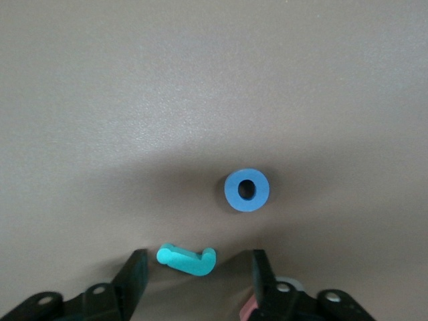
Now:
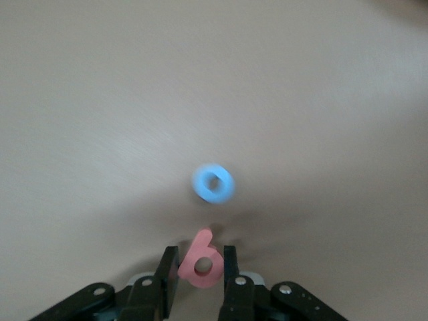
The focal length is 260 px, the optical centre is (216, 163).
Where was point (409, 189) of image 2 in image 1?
out of view
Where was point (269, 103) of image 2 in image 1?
[322, 92]
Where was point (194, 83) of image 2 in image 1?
[231, 63]
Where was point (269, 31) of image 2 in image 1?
out of view
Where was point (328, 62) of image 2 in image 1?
[405, 41]
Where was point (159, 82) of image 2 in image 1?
[187, 59]
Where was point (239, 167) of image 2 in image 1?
[279, 170]
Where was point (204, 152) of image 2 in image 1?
[238, 150]
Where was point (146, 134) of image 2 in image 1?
[169, 125]
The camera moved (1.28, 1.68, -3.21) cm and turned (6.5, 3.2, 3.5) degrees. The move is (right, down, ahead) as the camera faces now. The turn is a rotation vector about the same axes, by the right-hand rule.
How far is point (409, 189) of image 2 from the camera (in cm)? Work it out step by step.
Match in image 1: out of view, so can't triangulate
Depth by eye ≈ 19.8 cm
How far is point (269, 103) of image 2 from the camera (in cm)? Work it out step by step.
Match in image 1: (322, 92)
Lens distortion: small
Without the rotation = (322, 92) rotated by (-6.5, -3.2, -3.5) degrees = (300, 118)
Disparity in x = 300 − 269 = 31 px
Pixels from centre = 300 − 216 = 84 px
Depth = (focal length × move right − pixels from centre × move ahead) ÷ disparity = (260 × 1.28 − 84 × (-3.21)) ÷ 31 = (332.8 − (-269.64)) ÷ 31 = 602.44 ÷ 31 = 19.4 cm
